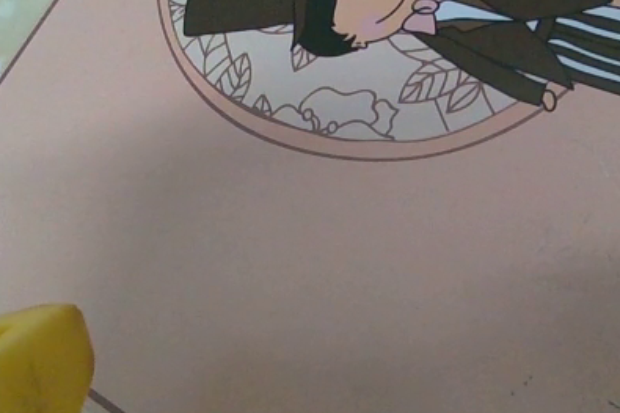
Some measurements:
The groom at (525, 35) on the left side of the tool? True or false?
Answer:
false
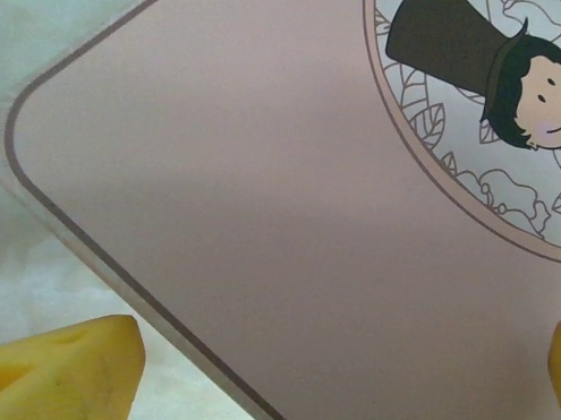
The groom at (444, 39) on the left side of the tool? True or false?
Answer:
false
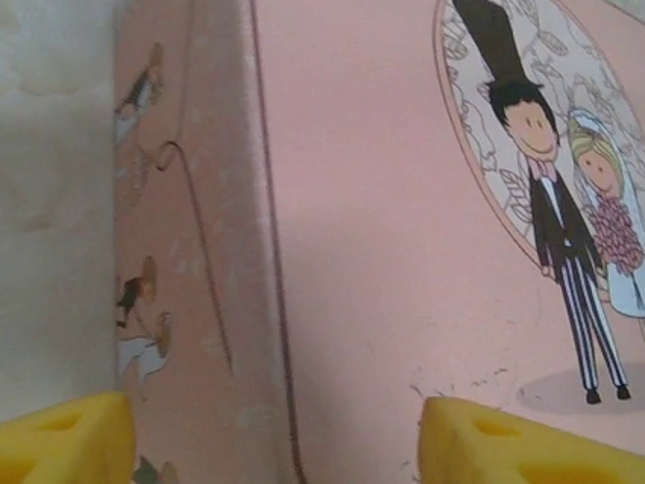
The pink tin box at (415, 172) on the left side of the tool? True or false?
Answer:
false
